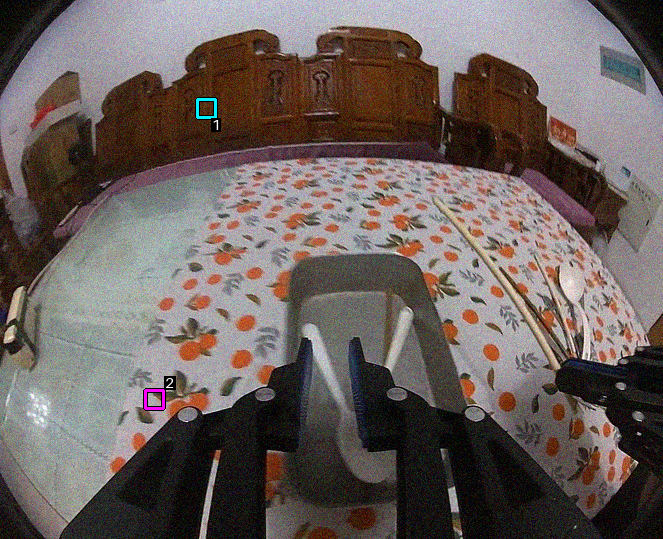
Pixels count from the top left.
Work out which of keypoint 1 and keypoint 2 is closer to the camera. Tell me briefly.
The closer one is keypoint 2.
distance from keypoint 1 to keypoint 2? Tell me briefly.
Around 54.0 in.
